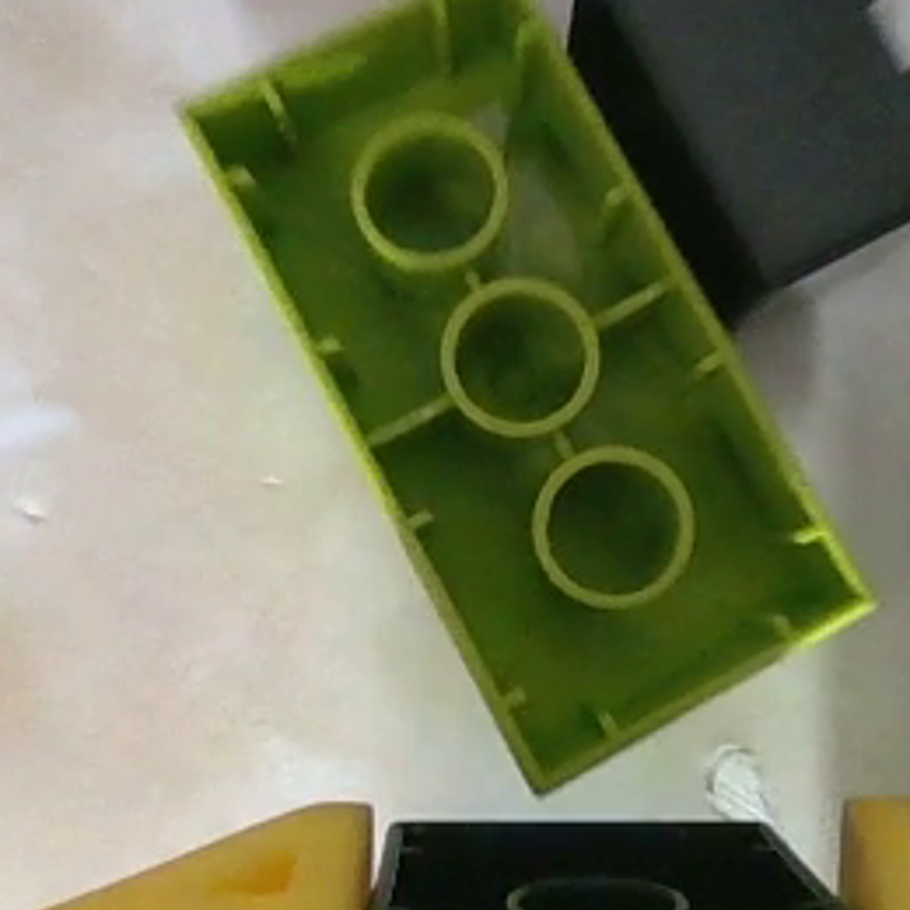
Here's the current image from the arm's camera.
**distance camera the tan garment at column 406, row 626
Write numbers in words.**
Not in view.

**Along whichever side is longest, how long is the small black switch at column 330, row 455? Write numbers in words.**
Not visible.

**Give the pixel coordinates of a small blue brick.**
Not in frame.

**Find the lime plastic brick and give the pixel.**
column 526, row 365

